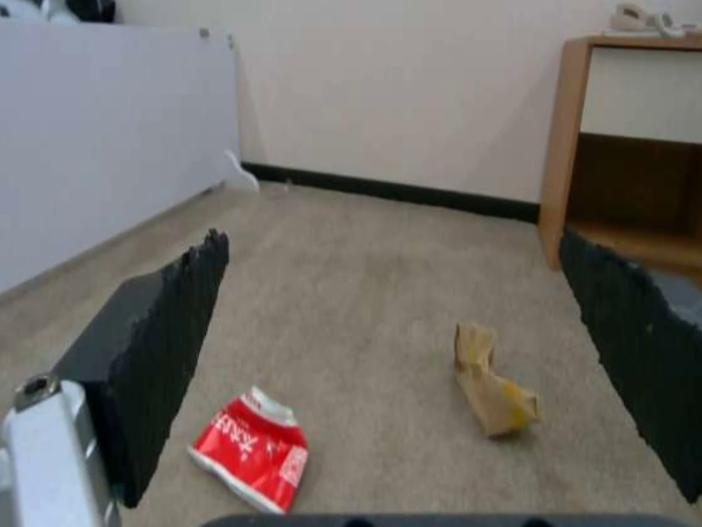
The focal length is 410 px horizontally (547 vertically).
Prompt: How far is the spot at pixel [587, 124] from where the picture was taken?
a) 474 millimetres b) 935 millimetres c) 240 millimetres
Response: b

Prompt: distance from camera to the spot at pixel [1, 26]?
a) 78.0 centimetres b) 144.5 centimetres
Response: a

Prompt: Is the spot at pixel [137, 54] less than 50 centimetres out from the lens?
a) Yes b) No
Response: b

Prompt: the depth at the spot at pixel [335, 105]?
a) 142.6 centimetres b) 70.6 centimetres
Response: a

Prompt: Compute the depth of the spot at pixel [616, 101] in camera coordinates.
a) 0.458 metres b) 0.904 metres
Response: b

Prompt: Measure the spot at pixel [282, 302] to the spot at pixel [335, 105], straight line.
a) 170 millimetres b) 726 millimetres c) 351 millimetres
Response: b

